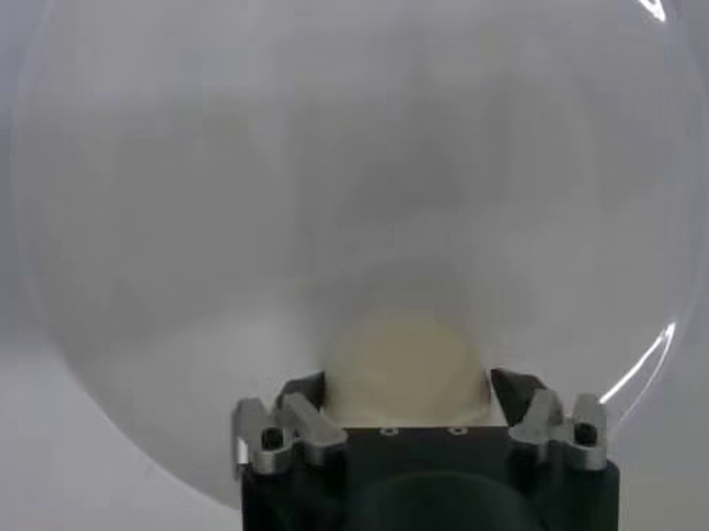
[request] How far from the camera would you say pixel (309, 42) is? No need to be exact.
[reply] 221 millimetres
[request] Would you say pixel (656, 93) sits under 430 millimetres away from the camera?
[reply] yes
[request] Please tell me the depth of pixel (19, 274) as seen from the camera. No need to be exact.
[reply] 225 millimetres
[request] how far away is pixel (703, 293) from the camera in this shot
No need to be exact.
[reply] 247 millimetres
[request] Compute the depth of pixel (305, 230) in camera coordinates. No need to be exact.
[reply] 228 millimetres
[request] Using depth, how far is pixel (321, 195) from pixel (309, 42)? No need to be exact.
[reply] 70 millimetres
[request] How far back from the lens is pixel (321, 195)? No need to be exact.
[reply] 228 millimetres
